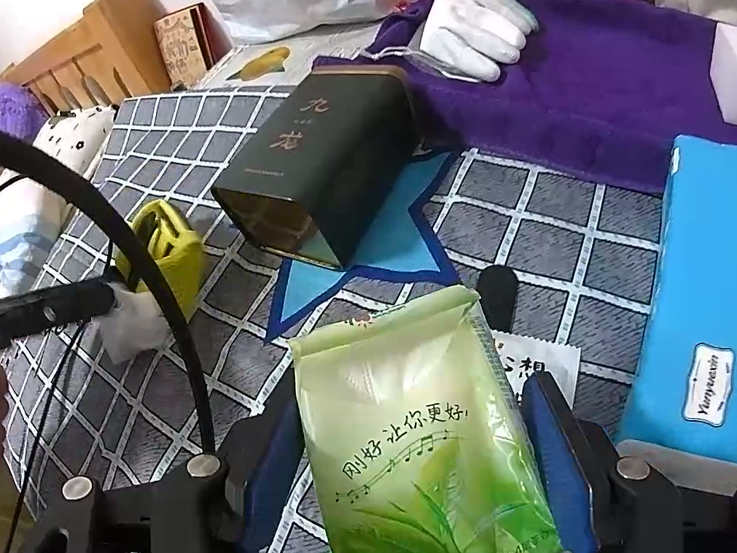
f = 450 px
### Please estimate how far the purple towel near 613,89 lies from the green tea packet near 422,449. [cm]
Approximately 30.5 cm

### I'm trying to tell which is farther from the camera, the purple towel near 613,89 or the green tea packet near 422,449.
The purple towel

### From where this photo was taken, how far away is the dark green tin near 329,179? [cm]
Approximately 22.7 cm

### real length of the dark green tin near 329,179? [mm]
Approximately 137 mm

